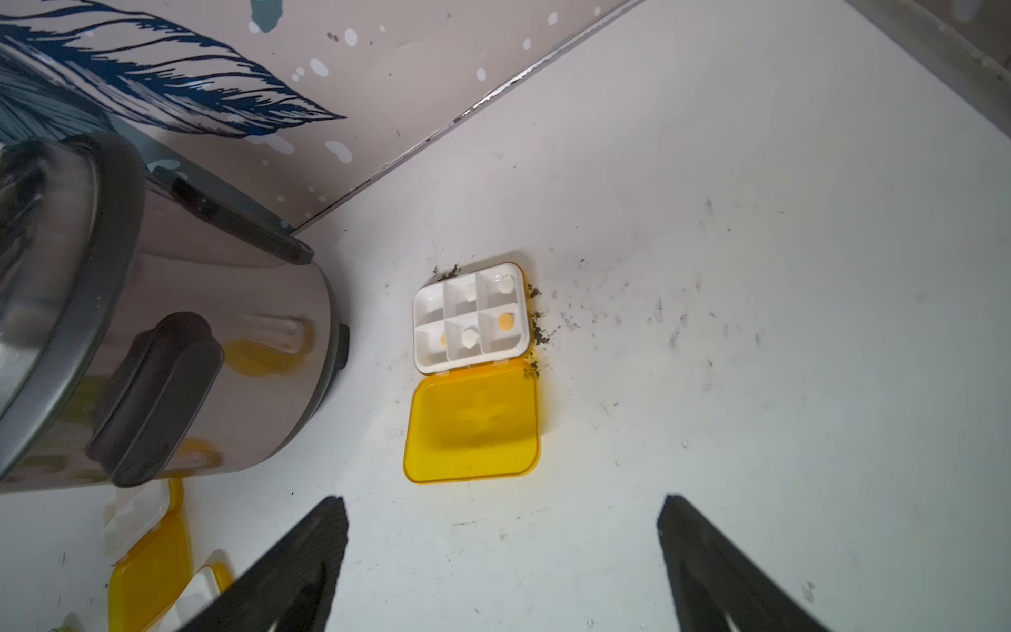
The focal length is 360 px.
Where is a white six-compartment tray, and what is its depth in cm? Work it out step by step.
Pixel: (472, 323)
Edges: (460, 274), (477, 363)
Span in the image = sqrt((477 - 460)^2 + (363 - 274)^2) = 91 px
True span: about 6.6 cm
Depth = focal length * true span / span in the image = 360 * 6.6 / 91 = 26.1 cm
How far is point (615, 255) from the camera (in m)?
0.253
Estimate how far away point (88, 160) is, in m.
0.185
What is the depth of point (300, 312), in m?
0.273
